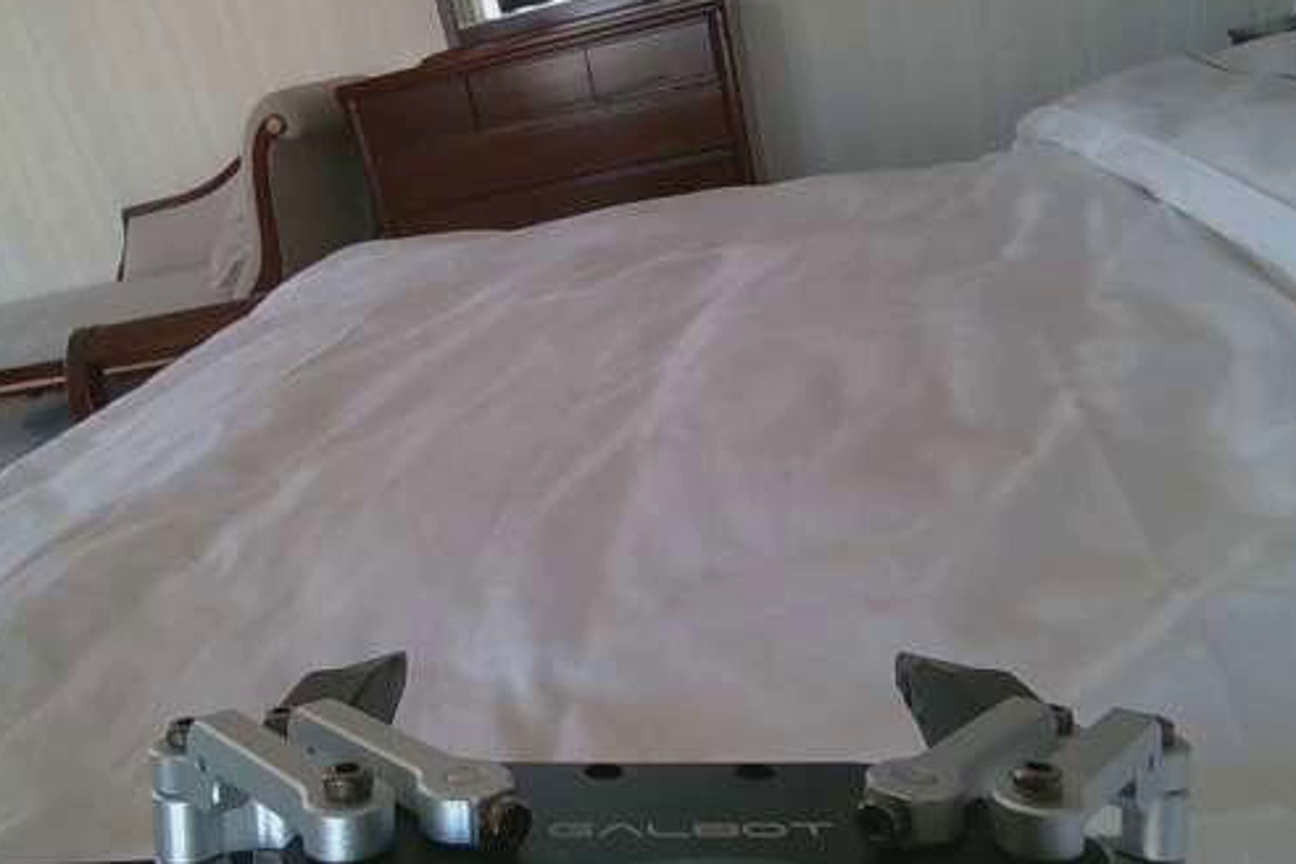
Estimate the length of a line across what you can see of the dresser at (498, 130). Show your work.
Actual size ≈ 113.3 cm
Edges: (363, 157), (738, 84)
Apparent size = √((738 − 363)² + (157 − 84)²) = 382 px
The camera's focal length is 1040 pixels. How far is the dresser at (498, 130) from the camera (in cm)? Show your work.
Depth = focal length × actual size ÷ apparent size = 1040 × 113.3 ÷ 382 = 308.5 cm
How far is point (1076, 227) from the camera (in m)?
0.867
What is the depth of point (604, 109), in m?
2.915
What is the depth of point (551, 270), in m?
1.147
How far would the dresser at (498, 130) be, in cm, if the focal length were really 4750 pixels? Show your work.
Depth = focal length × actual size ÷ apparent size = 4750 × 113.3 ÷ 382 = 1408.8 cm
